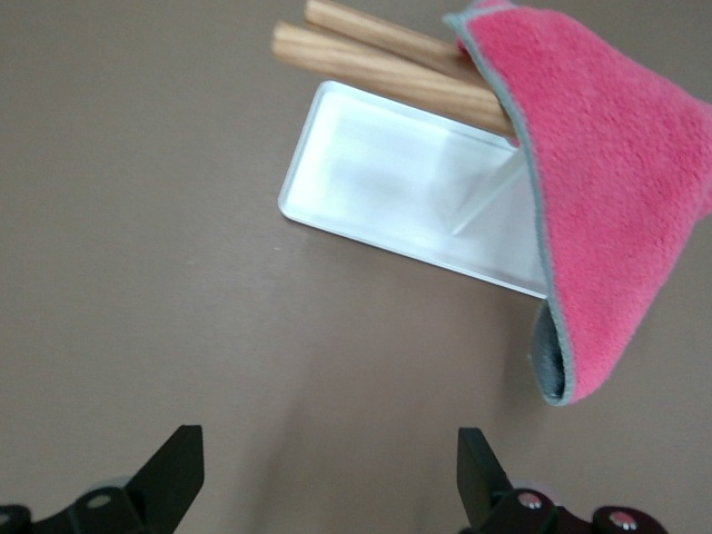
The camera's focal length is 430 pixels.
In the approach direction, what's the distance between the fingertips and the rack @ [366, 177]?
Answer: Approximately 5.7 in
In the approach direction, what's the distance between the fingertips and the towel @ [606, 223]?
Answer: Approximately 0.6 in
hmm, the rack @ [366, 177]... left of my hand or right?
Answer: Right
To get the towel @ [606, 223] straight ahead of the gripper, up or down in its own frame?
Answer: Up
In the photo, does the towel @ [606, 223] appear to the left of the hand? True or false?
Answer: False
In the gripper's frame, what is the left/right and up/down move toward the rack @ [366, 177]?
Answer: Right 0.6 in / up 4.5 in
